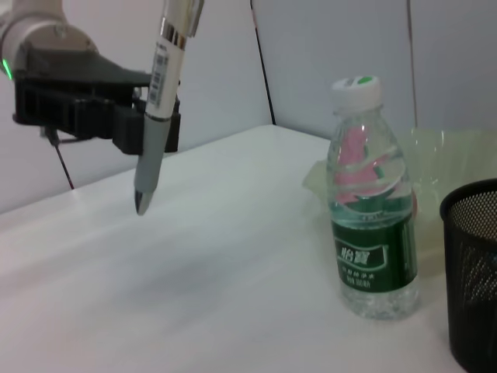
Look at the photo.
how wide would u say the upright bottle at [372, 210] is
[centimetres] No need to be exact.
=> Looks like 6 cm.
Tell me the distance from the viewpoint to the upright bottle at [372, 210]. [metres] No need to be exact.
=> Around 0.32 m.
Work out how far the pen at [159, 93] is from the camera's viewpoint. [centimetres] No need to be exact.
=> I'd say 30 cm.
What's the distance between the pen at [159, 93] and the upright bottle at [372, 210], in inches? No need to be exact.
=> I'd say 6 in.
